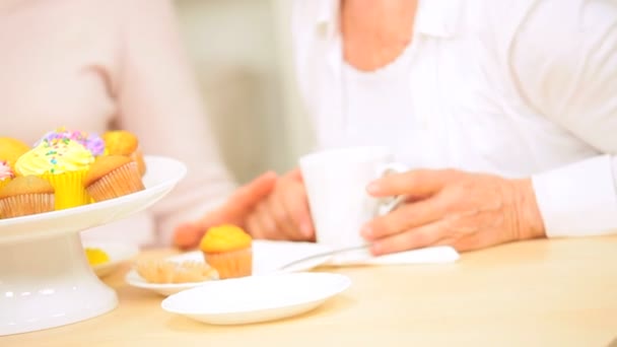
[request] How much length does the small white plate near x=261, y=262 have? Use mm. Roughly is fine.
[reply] 182
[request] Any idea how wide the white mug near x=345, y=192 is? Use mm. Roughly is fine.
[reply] 93
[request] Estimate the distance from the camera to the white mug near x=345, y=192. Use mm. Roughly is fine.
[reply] 1189
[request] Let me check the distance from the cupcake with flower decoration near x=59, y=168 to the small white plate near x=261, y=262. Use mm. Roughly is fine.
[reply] 223
